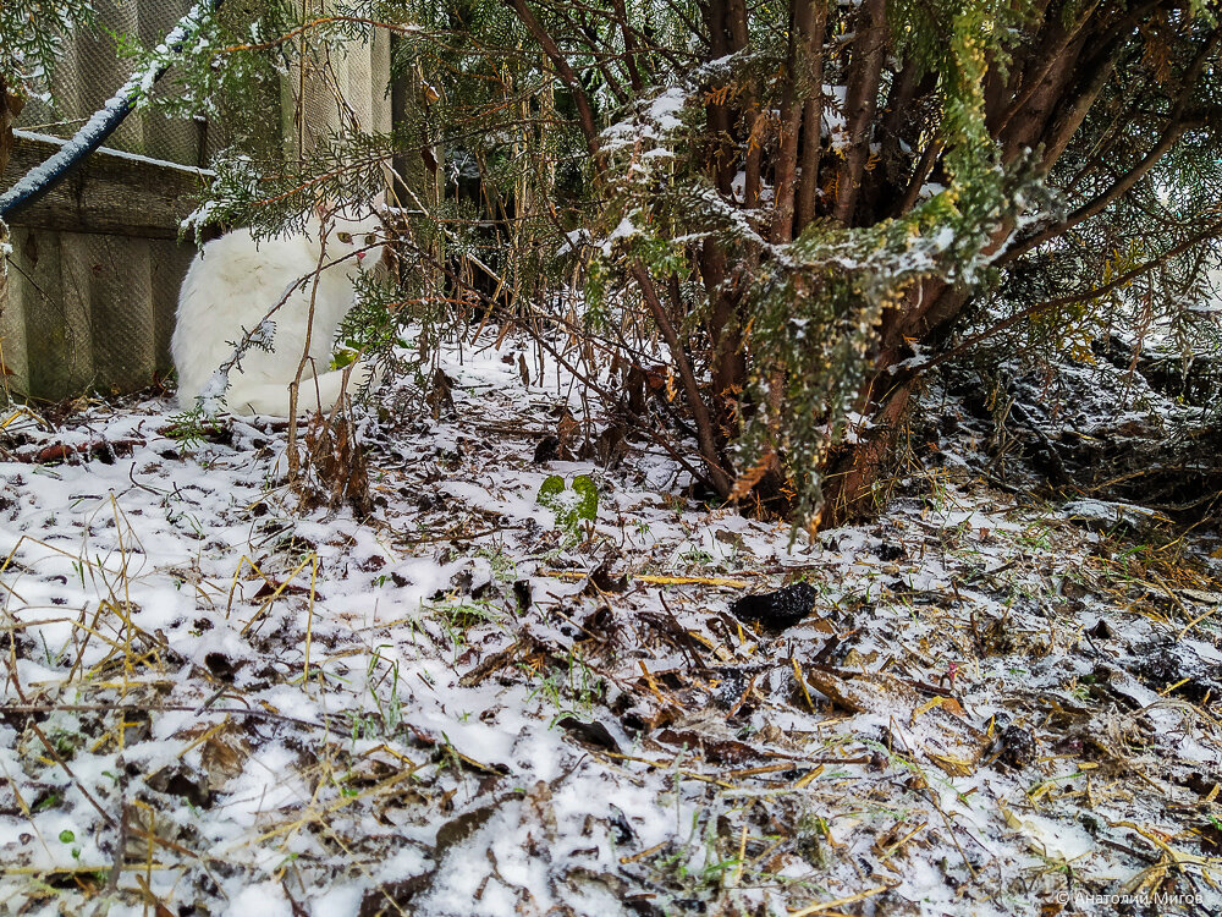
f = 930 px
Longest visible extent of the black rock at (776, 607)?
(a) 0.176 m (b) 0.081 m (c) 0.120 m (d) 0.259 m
b
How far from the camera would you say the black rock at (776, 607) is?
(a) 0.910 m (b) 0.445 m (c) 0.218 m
a
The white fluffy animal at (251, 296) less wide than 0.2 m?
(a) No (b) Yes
a
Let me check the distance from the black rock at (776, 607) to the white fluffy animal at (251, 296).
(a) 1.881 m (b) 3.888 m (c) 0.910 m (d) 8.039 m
c
